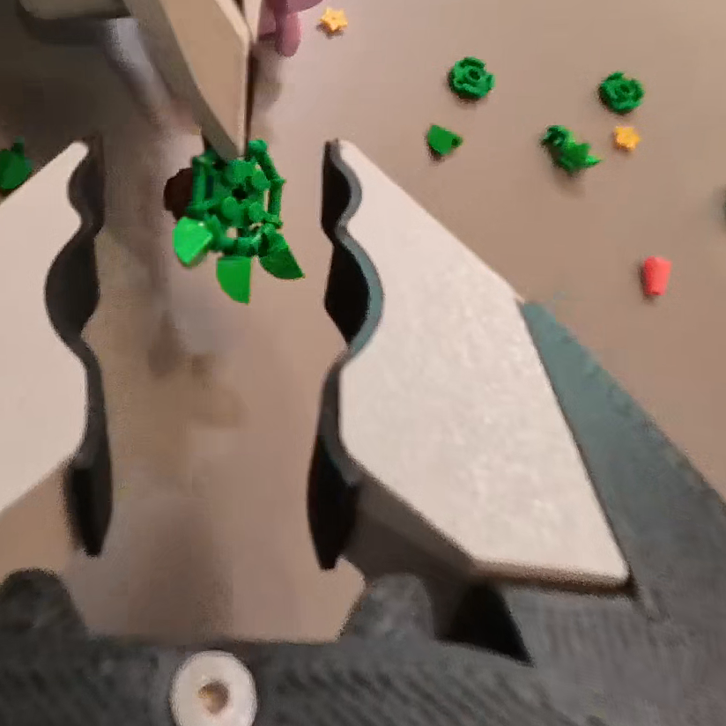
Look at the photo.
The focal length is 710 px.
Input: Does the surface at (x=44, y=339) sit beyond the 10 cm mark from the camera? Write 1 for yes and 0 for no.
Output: 0
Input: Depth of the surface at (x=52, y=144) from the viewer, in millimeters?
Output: 187 mm
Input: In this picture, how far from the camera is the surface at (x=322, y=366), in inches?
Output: 8.1 in
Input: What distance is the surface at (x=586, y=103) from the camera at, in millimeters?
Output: 274 mm
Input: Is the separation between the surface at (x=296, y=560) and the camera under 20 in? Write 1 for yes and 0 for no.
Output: 1
